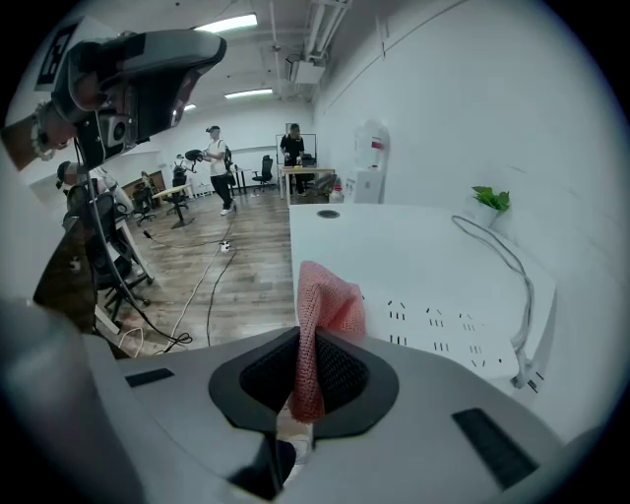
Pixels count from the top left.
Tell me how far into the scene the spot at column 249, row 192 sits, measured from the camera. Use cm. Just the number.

460.9

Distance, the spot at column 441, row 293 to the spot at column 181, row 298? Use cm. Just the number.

167.4

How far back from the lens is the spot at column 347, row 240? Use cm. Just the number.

30.8

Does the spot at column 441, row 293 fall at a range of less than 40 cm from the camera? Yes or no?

yes

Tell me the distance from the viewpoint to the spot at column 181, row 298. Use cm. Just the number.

105.7

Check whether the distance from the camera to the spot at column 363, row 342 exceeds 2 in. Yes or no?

yes

